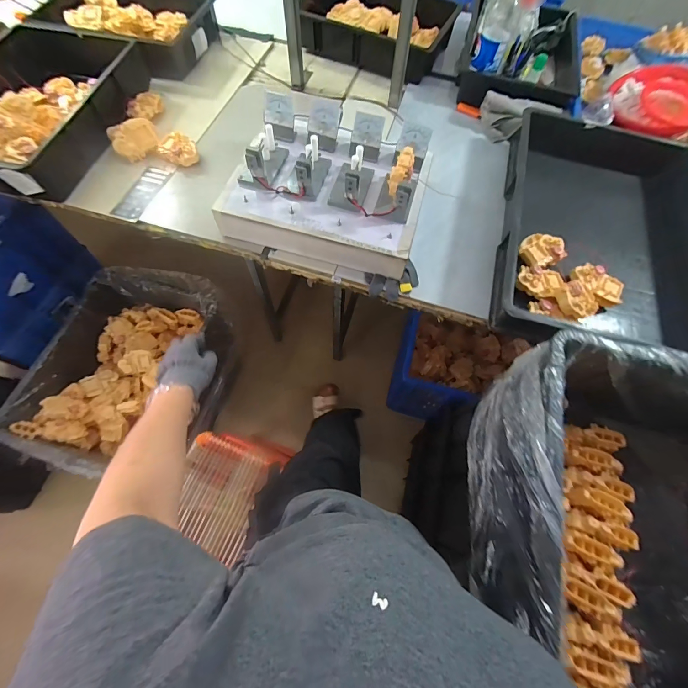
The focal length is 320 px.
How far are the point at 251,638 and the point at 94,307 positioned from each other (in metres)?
1.167

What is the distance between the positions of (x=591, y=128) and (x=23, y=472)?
2050mm

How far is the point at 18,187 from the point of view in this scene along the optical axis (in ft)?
2.293

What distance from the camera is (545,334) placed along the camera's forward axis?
545 millimetres

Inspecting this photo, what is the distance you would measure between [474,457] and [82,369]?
44.97 inches

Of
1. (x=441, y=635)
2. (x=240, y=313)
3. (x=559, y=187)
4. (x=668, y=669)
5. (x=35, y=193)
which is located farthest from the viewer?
(x=240, y=313)

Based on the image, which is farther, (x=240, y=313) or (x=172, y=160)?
(x=240, y=313)

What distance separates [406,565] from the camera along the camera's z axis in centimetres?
22.3

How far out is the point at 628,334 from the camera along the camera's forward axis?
658 millimetres

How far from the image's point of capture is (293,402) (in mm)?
1401

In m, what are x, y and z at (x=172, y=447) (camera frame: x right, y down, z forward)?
(-0.191, 0.116, 0.362)

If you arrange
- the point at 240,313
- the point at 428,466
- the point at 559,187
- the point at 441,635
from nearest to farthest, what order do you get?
the point at 441,635, the point at 559,187, the point at 428,466, the point at 240,313

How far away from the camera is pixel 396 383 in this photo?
1.292 metres

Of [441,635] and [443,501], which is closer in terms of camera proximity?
[441,635]

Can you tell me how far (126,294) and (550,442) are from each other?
1222 mm

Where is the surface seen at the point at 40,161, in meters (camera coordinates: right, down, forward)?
(-0.631, -0.380, 0.672)

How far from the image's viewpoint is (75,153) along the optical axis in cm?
72.8

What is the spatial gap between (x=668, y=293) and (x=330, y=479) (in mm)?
773

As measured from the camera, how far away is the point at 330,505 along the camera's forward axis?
1.378 feet

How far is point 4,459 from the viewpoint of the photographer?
3.604 feet

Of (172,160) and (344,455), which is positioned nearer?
(344,455)

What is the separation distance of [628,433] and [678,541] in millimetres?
190

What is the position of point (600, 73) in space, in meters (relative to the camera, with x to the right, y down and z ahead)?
(0.780, -0.822, 0.982)
